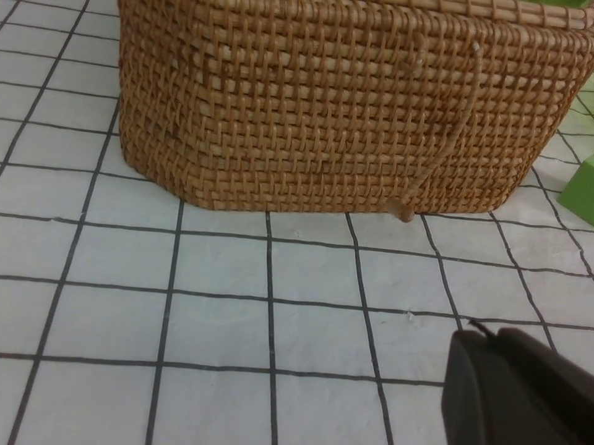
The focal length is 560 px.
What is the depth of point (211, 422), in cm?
23.0
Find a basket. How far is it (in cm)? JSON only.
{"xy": [311, 105], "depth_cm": 27.7}
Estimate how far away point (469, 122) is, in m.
0.301
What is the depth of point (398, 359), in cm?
26.9
